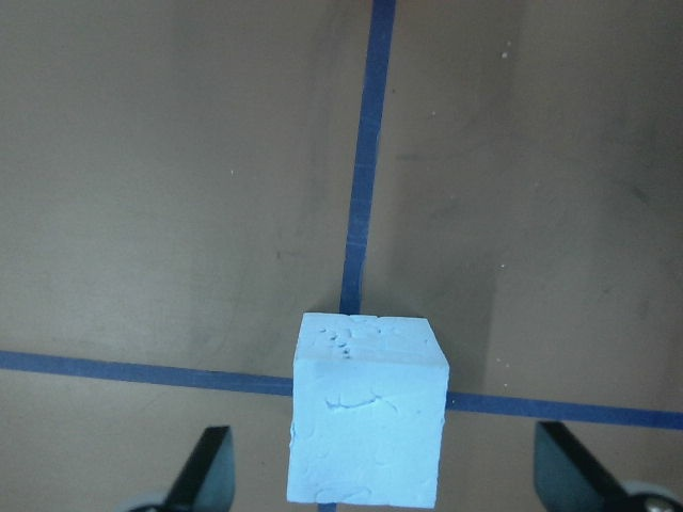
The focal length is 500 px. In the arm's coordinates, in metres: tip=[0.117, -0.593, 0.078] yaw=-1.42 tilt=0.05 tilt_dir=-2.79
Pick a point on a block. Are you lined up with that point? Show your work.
Block: pixel (370, 373)
Spot straight below the gripper: (374, 395)
Gap right in the image ≈ -0.001 m
Gap up in the image ≈ 0.008 m
Image right, in the arm's axes = (cos(yaw), sin(yaw)) = (cos(-1.42), sin(-1.42)) = (0.150, -0.989)
Image up, in the arm's axes = (-sin(yaw), cos(yaw)) = (0.989, 0.150)
Move = gap right * image right + gap up * image up = -0.001 * (0.150, -0.989) + 0.008 * (0.989, 0.150) = (0.008, 0.002) m
New position = tip + move = (0.117, -0.593) + (0.008, 0.002) = (0.125, -0.591) m
Length of the move = sqrt(0.008^2 + 0.002^2) = 0.008 m
Lined up (within 0.02 m)? 0.008 < 0.02, so yes
